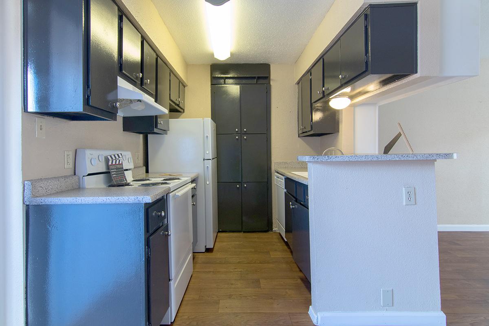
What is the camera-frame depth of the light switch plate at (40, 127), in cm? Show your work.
Edge pixels: (40, 117), (40, 137)
Actual size across the view ≈ 11.2 cm
Apparent size = 137 - 117 = 20 px
Focal length ≈ 250 px
Depth = focal length × actual size / apparent size = 250 × 11.2 / 20 = 140.0 cm
